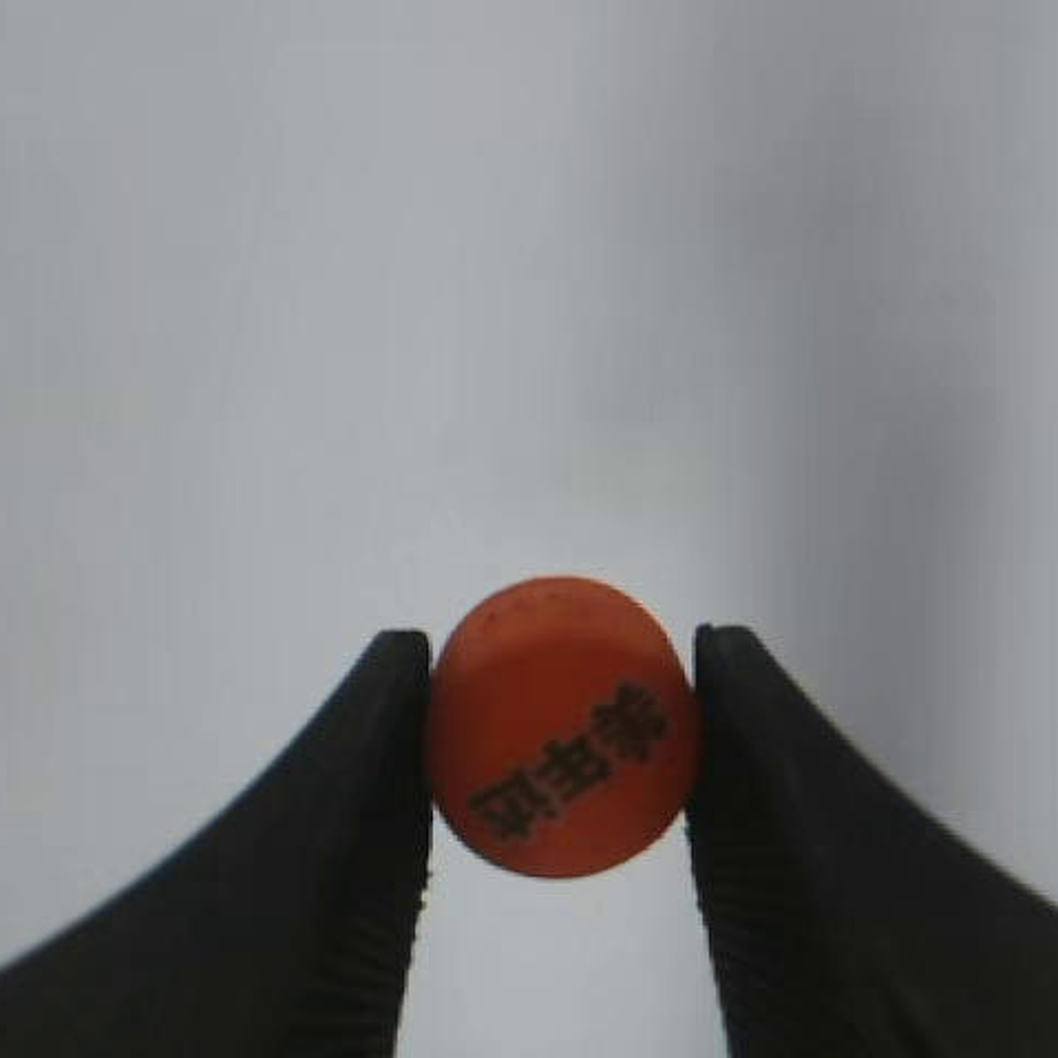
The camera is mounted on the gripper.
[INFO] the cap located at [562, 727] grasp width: 2.7 centimeters.
